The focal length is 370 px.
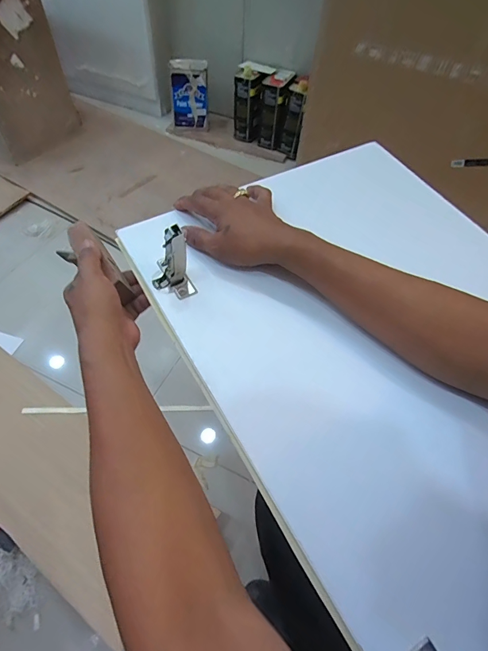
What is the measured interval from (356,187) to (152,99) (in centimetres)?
138.5

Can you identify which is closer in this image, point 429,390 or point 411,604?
point 411,604

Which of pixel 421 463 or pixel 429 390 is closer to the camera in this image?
pixel 421 463

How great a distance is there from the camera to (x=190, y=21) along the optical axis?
4.715ft

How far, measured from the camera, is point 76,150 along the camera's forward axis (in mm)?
1441

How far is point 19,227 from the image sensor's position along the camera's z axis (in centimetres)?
118.3

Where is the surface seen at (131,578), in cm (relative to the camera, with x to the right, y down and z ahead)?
(-6.9, 15.5, 22.5)

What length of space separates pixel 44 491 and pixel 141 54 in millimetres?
1626

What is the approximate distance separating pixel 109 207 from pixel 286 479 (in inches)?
46.70

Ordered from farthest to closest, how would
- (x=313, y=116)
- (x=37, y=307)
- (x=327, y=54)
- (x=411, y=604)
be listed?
(x=313, y=116) → (x=327, y=54) → (x=37, y=307) → (x=411, y=604)

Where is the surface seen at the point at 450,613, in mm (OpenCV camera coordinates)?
(156, 218, 277)

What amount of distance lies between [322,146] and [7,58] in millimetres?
1112

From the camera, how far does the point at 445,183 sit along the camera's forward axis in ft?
4.14

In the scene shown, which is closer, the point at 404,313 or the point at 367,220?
the point at 404,313

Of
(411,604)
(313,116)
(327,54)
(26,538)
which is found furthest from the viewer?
(313,116)

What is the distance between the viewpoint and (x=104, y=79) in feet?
5.38

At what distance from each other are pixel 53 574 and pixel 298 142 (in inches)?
59.71

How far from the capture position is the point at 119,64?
156.4 cm

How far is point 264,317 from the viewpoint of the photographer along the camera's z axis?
0.40m

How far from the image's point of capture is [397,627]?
0.891 ft

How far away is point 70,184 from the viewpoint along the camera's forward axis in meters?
1.42

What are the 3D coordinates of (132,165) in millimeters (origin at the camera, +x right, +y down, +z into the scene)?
(-450, -648, 1486)

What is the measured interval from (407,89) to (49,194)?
48.57 inches
